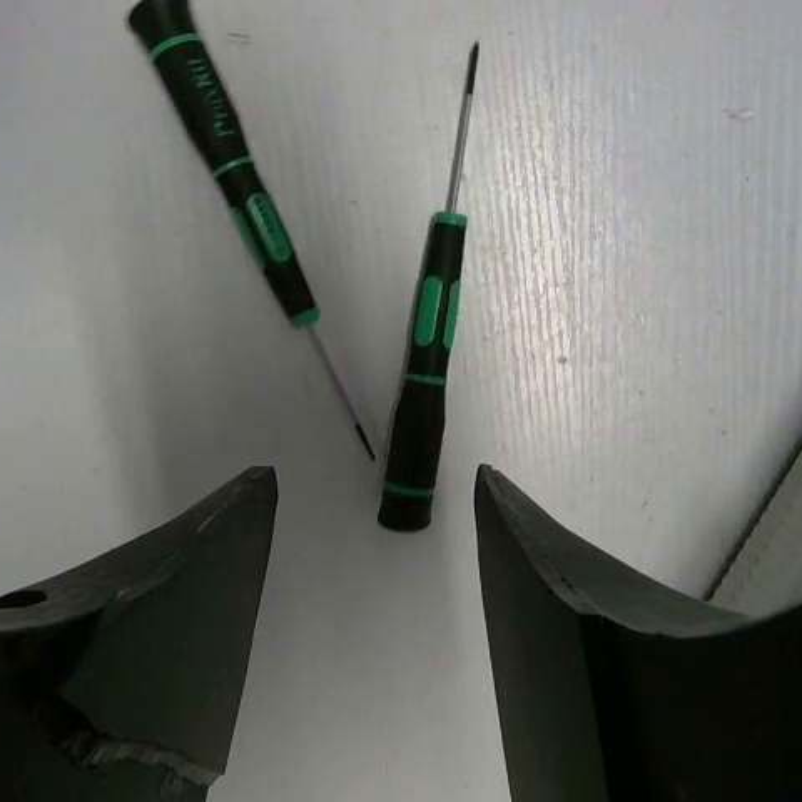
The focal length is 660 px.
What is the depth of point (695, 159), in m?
0.194
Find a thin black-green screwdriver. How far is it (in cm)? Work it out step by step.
Pixel: (418, 430)
Endpoints: (402, 531), (475, 43)
Size in the image = √((475 - 402)² + (531 - 43)²) = 493 px
Actual size ≈ 14.7 cm
Distance from the camera = focal length × actual size / size in the image = 660 × 14.7 / 493 = 19.7 cm
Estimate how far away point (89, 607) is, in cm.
7.0
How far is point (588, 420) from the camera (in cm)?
21.2
